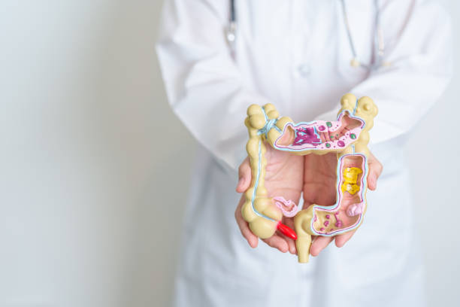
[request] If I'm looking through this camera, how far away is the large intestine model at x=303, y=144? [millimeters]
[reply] 946
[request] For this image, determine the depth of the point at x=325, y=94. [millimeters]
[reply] 1233
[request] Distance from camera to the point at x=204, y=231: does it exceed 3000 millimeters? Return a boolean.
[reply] False
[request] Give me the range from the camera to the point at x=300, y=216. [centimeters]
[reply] 95.0
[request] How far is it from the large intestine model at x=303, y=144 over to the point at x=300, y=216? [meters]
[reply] 0.097
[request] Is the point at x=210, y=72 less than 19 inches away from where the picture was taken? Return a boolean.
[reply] False
